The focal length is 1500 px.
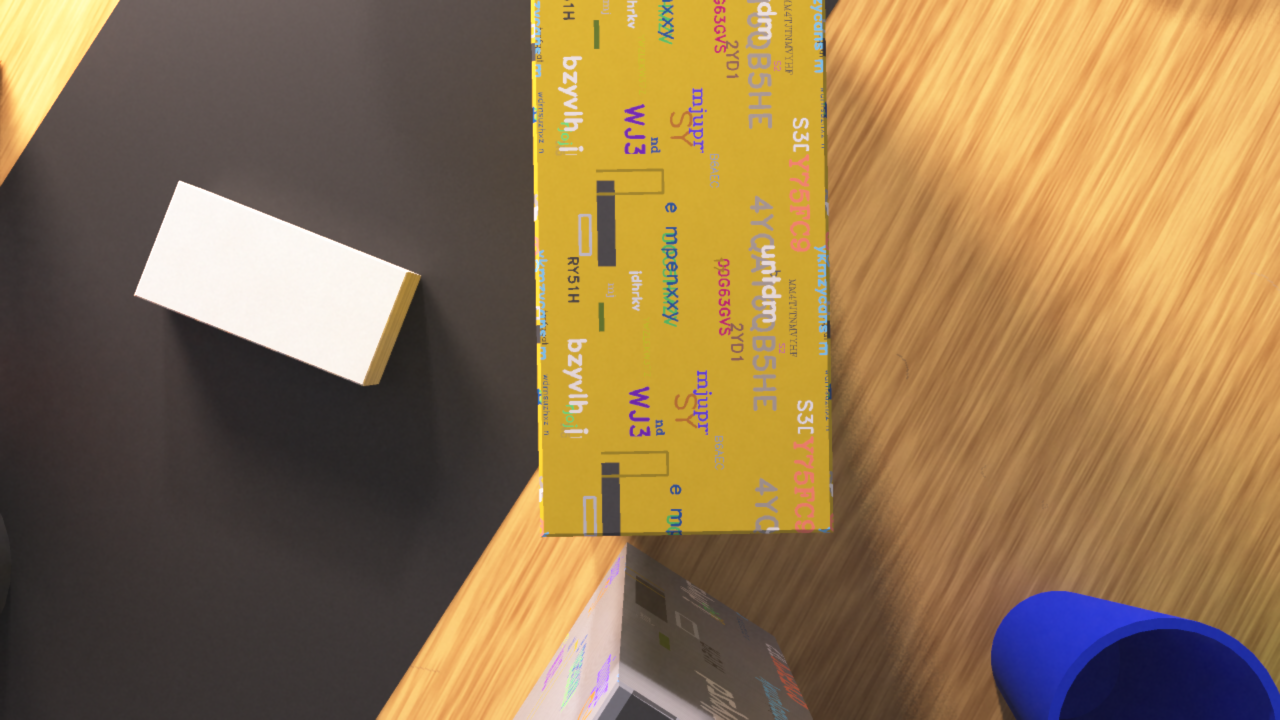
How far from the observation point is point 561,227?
31.6 centimetres

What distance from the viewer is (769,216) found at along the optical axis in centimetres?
31.6

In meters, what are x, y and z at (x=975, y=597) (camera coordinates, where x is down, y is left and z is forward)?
(0.083, -0.117, 0.522)

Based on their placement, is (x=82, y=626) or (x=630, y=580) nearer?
(x=630, y=580)

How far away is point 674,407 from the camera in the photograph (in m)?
0.316

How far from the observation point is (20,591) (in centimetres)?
52.2

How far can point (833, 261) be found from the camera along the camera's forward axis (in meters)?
0.521

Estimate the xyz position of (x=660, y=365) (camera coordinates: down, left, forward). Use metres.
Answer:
(0.001, -0.004, 0.316)

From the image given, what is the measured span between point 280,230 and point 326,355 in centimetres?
4.3

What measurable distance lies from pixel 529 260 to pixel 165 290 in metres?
0.121

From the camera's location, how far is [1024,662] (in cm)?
46.4

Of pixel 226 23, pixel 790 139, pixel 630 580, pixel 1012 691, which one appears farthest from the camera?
pixel 226 23

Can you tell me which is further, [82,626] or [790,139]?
[82,626]

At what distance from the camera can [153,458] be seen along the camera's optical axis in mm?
521

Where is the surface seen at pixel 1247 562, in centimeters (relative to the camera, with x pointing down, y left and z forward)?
(7.0, -21.1, 52.2)

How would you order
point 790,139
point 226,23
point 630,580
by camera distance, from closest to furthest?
1. point 790,139
2. point 630,580
3. point 226,23

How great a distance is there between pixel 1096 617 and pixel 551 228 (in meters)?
0.223

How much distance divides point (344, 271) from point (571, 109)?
0.195 m

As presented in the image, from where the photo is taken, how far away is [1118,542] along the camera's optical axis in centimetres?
52.2

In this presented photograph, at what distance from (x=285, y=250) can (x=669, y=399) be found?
0.217 m

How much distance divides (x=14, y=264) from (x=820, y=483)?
33.2 cm

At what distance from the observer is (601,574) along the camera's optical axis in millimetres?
522

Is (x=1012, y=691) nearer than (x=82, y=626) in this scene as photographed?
Yes
